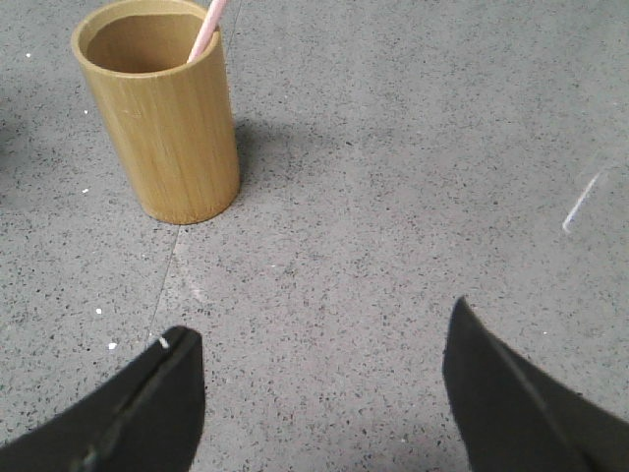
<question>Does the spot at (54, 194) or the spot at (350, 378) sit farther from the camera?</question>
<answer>Probably the spot at (54, 194).</answer>
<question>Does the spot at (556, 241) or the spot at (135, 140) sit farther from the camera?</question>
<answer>Probably the spot at (556, 241).</answer>
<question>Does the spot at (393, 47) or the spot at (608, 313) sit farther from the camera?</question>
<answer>Probably the spot at (393, 47).</answer>
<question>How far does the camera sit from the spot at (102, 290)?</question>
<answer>I'd estimate 0.327 m.</answer>
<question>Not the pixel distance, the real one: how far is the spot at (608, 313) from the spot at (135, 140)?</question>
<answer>About 0.320 m apart.</answer>
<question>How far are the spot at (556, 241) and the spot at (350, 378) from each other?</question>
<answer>Looks like 0.184 m.</answer>
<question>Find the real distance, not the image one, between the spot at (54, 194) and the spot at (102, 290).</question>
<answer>Close to 0.101 m.</answer>
